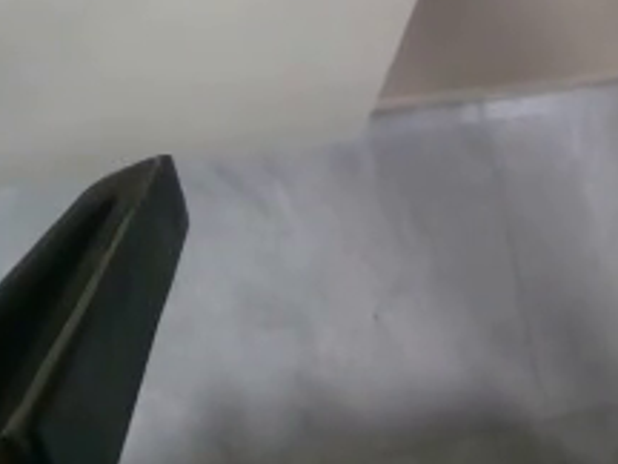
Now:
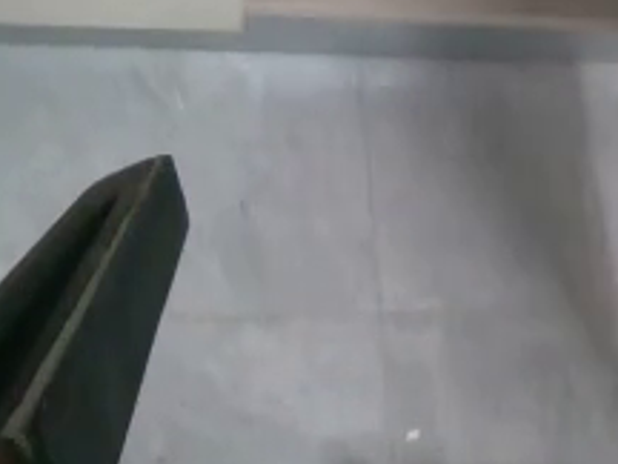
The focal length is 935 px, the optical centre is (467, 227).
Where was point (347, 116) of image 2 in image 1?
[478, 183]
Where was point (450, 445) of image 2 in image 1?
out of view
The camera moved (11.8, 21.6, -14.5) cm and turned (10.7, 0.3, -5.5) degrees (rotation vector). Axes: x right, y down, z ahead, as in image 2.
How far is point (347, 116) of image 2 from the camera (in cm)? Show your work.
Match in image 1: (478, 183)
Lens distortion: small
Corrected for the turn = (478, 183) rotated by (-10.7, -0.3, 5.5) degrees = (469, 359)
Shift in y = 359 - 116 = 243 px
Pixels from centre = 359 - 227 = 132 px
Depth = (focal length * move down - pixels from centre * move ahead) / shift = (935 * 21.6 - 132 * (-14.5)) / 243 = (20196 - (-1914)) / 243 = 22110 / 243 = 91.0 cm
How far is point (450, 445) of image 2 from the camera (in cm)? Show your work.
Match in image 1: out of view, so can't triangulate
Estimated depth ≈ 81.8 cm
